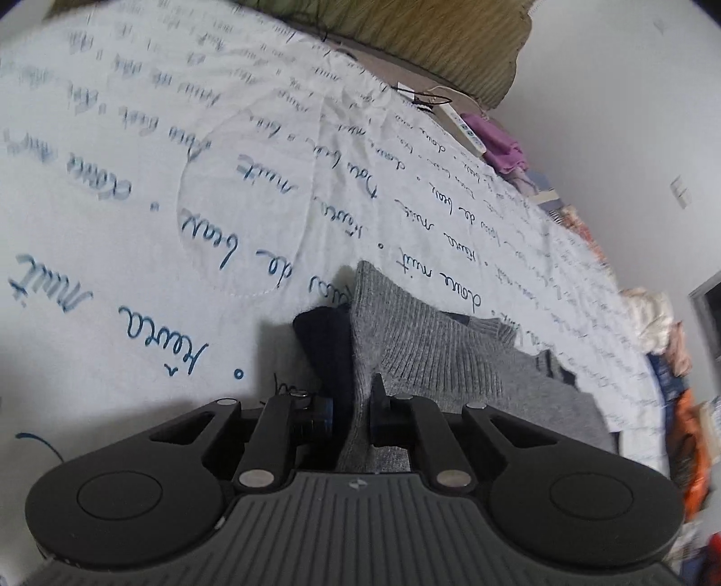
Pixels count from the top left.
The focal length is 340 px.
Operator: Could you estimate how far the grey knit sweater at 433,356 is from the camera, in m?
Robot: 0.189 m, roughly.
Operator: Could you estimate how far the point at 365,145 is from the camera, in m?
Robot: 0.298 m, roughly.
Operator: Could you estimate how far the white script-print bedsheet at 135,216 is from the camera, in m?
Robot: 0.136 m, roughly.
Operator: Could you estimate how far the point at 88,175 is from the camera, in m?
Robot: 0.126 m, roughly.
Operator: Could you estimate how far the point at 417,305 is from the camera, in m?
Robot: 0.206 m, roughly.
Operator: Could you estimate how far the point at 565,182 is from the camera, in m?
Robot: 1.629 m, roughly.
